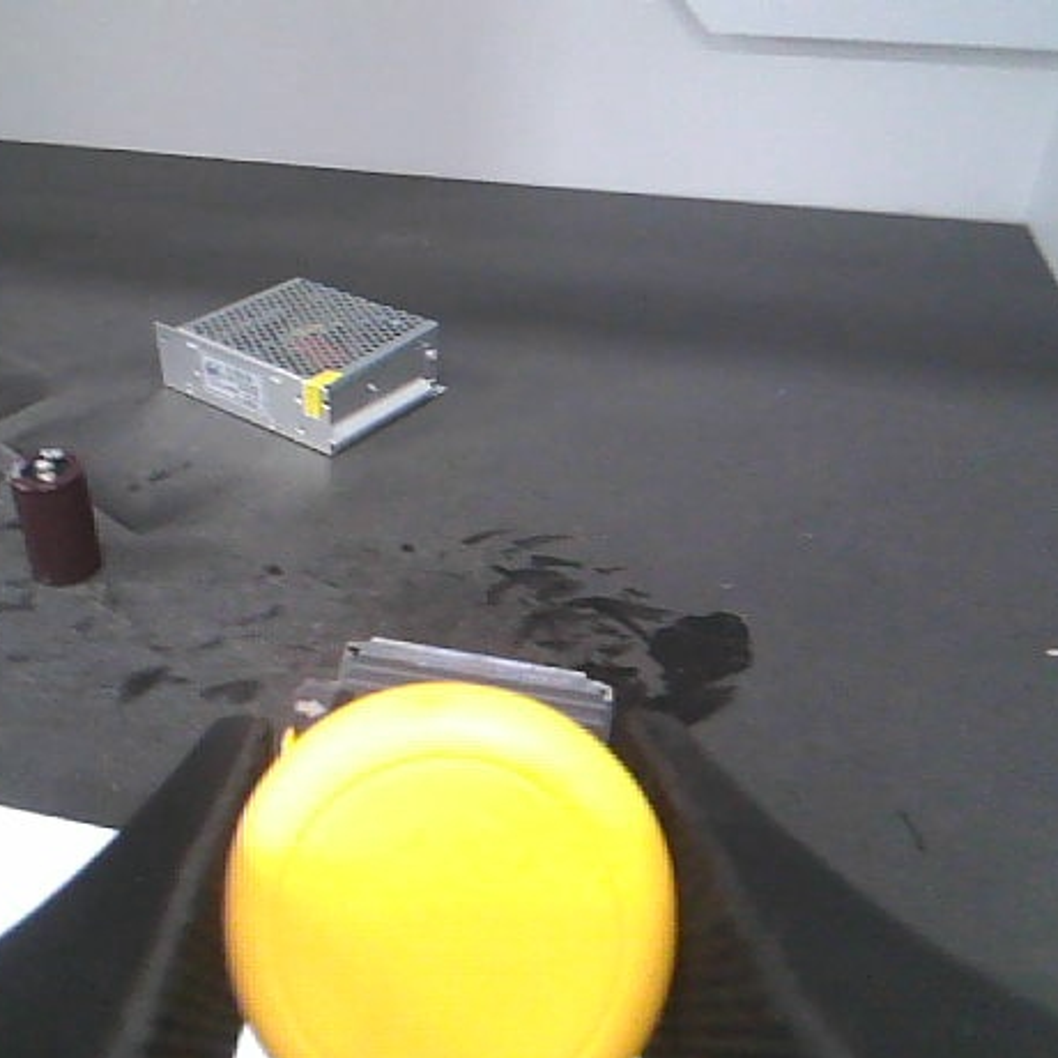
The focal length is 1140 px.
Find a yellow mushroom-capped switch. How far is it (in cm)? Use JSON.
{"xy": [451, 886], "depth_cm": 9.0}
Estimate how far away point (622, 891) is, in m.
0.091
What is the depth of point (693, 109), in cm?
90.9
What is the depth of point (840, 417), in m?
0.624
